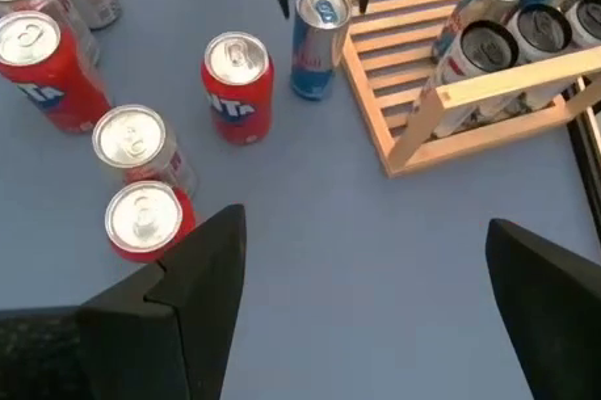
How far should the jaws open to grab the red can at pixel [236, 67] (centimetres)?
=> 5.8 cm.
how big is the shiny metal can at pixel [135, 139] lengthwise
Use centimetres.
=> 8.2 cm.
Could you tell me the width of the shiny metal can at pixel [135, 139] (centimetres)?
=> 5.3 cm.
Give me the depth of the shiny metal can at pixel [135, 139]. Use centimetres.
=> 33.0 cm.
